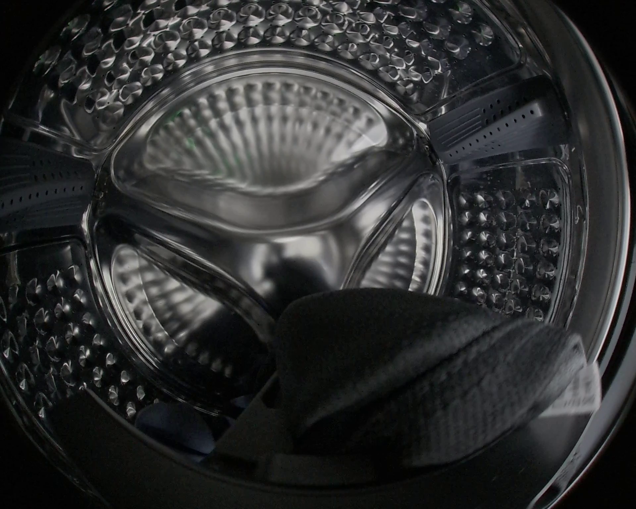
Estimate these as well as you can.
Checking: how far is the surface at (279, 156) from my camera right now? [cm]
15.4 cm
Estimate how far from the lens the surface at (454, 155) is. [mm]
153 mm
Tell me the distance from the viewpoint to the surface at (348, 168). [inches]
6.7 in
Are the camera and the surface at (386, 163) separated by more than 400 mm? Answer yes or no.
no
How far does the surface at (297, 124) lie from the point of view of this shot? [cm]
15.9 cm
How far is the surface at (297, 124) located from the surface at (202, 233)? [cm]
14.8 cm
